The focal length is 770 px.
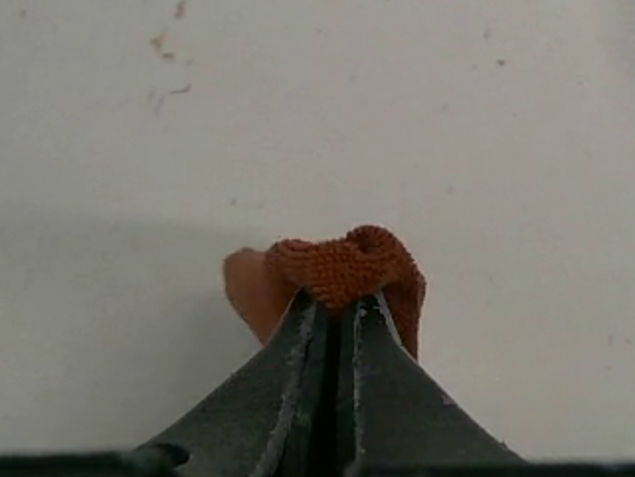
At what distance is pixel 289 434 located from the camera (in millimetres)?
81

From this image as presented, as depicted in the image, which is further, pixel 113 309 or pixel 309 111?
pixel 309 111

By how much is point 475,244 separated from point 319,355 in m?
0.464

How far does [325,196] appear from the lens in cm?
54.5

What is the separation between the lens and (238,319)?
508 millimetres

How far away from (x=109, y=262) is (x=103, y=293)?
0.81 inches

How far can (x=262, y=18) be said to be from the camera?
0.578 metres

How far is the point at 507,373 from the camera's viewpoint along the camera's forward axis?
0.532 m

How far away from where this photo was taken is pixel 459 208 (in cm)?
56.2

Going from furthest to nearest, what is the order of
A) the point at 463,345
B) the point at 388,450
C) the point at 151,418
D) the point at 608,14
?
the point at 608,14 → the point at 463,345 → the point at 151,418 → the point at 388,450

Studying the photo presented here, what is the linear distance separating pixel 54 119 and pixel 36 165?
0.034m

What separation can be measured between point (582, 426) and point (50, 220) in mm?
380

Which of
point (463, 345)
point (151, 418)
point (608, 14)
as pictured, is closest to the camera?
point (151, 418)

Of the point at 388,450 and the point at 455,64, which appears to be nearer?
the point at 388,450

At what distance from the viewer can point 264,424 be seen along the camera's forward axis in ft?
0.276

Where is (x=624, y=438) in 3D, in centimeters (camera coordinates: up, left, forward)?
(-14.0, -21.4, 53.4)

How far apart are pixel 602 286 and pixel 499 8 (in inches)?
9.59

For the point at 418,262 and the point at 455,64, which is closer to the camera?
the point at 418,262

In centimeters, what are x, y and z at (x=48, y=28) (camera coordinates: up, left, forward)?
(14.7, 18.7, 54.3)

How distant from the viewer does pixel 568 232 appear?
574mm

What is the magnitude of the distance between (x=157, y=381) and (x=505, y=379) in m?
0.230

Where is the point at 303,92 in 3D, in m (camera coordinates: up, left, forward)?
(0.108, 0.010, 0.566)

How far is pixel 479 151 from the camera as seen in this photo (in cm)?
57.9
